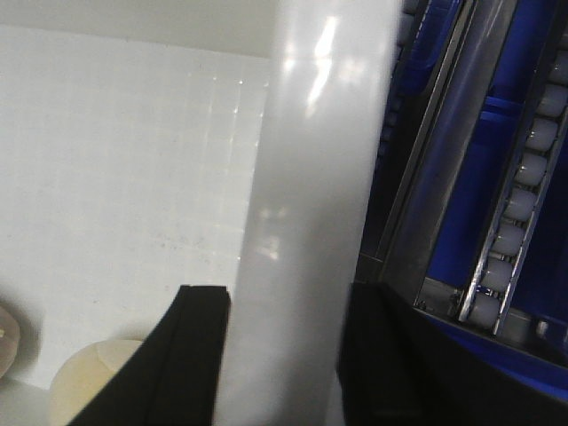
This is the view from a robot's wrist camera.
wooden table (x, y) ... wooden table not visible
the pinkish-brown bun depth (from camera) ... 30.0cm
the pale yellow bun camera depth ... 25.8cm
